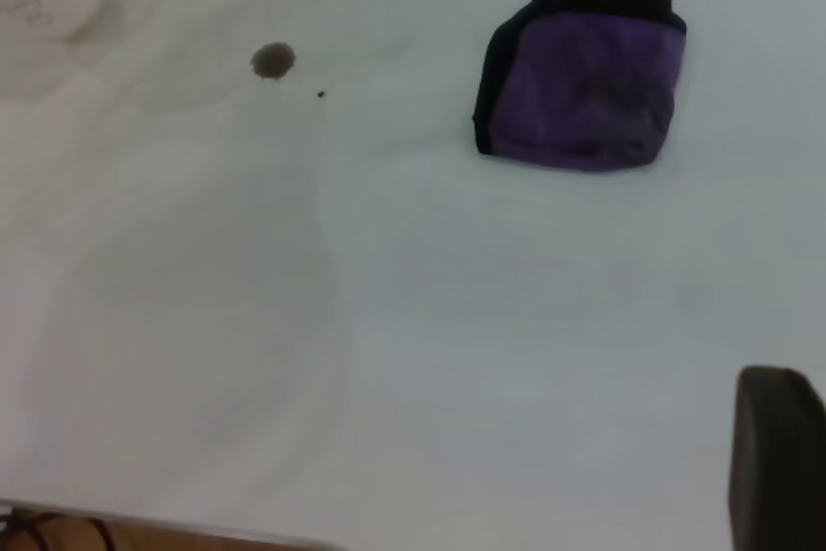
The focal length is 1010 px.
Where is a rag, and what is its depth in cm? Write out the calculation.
Location: (583, 77)
Opposite edges: (490, 40), (677, 80)
Span in pixels = sqrt((677 - 490)**2 + (80 - 40)**2) = 191 px
Physical span ~ 10.8 cm
Depth = focal length * physical span / span in pixels = 1010 * 10.8 / 191 = 57.1 cm
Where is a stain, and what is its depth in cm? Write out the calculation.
Location: (270, 59)
Opposite edges: (259, 75), (288, 45)
Span in pixels = sqrt((288 - 259)**2 + (75 - 45)**2) = 42 px
Physical span ~ 2.5 cm
Depth = focal length * physical span / span in pixels = 1010 * 2.5 / 42 = 60.1 cm
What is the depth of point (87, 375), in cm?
49.9
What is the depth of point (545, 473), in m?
0.459
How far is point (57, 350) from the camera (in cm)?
50.7
